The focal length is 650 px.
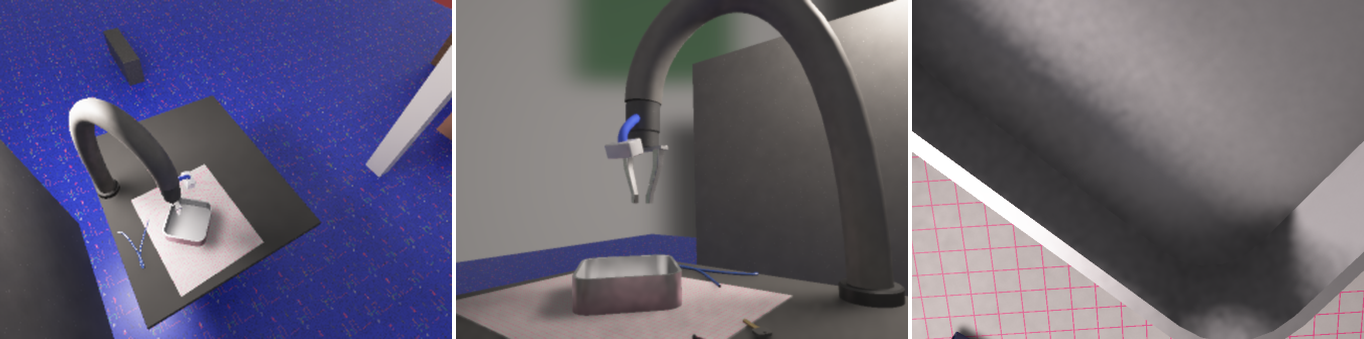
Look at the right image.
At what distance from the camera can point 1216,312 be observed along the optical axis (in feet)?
0.727

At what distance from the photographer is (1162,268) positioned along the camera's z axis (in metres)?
0.233

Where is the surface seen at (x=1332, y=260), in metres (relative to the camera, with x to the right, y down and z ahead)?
(0.061, 0.028, 0.207)

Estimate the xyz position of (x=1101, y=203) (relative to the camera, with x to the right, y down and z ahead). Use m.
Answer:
(-0.013, 0.012, 0.238)

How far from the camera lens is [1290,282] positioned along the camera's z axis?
8.55 inches

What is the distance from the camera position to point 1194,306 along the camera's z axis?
222mm

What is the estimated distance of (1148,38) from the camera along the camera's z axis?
216 millimetres

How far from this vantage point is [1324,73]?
22.4cm

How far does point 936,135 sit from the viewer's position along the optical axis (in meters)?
0.184

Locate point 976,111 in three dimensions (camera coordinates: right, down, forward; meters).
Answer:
(-0.055, -0.020, 0.220)

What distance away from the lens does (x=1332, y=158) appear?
0.776 feet

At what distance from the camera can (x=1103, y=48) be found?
0.710 ft
